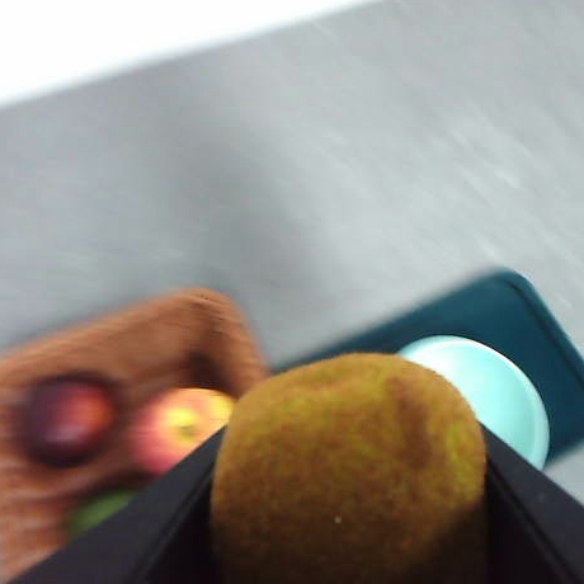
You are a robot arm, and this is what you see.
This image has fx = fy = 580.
**Question:** Does the golden fruit at (342, 427) fall short of being as close to the camera as the dark red fruit at (66, 419)?
**Answer:** No.

**Question:** Which of the dark red fruit at (66, 419) or the golden fruit at (342, 427) would a ball rolled straight from the camera at constant speed take longer to hit, if aimed at each in turn?
**Answer:** The dark red fruit.

**Question:** Would turning the camera right swing it away from or toward the dark red fruit at (66, 419)?
**Answer:** Away from.

**Question:** Viewed from the camera, which direction does the dark red fruit at (66, 419) move if it trades places with the golden fruit at (342, 427): left or right?
**Answer:** Right.

